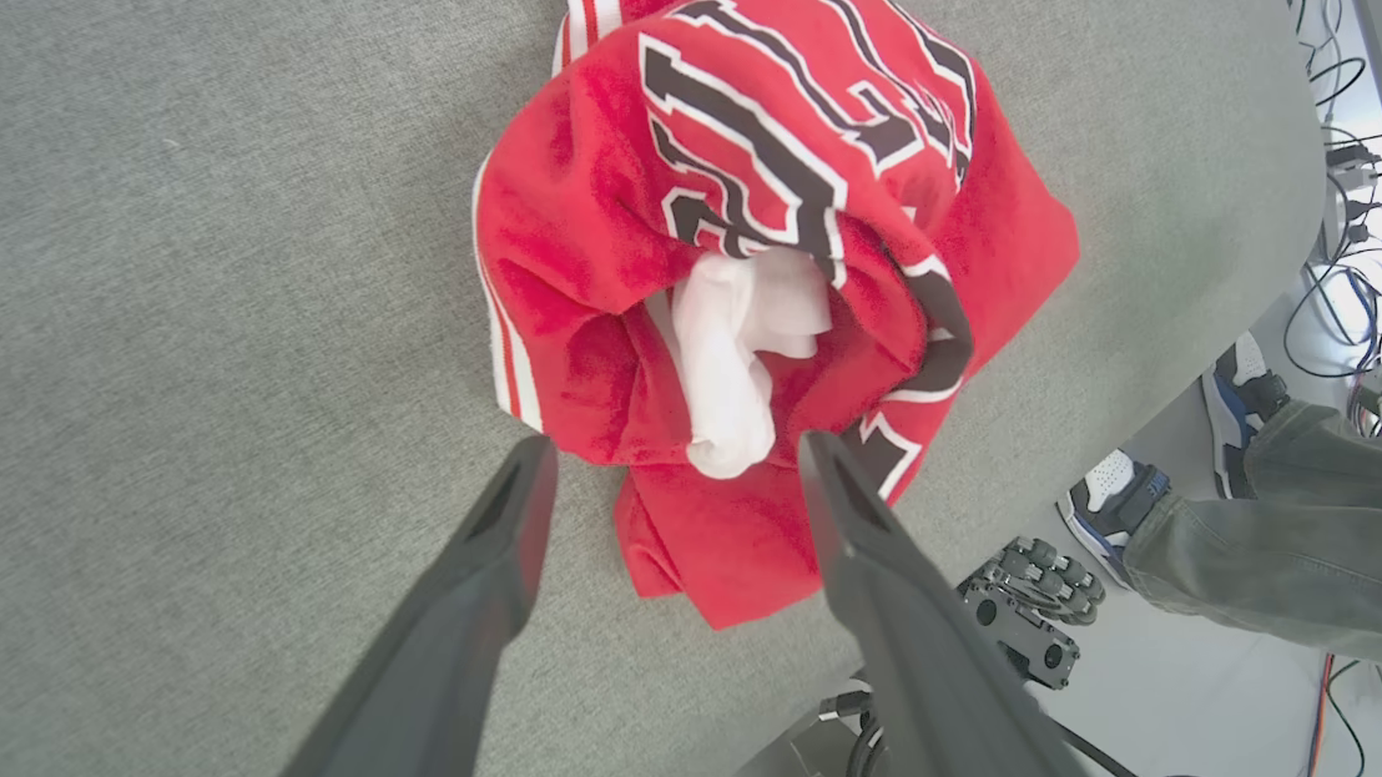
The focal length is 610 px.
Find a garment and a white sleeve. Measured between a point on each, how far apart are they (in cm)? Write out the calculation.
Garment: pixel (564, 292), depth ~ 14.8 cm
White sleeve: pixel (740, 342), depth ~ 14.5 cm
Difference across the image ~ 4.4 cm
Depth difference = 14.8 - 14.5 = 0.3 cm
Distance = sqrt(difference across the image**2 + depth difference**2) = sqrt(4.4**2 + 0.3**2) = 4.4 cm
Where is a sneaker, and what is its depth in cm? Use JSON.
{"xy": [1110, 488], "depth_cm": 75.7}
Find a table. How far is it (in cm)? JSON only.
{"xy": [142, 292], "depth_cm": 16.3}
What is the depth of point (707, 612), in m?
0.189
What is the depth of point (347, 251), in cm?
17.9
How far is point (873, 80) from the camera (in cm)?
12.8
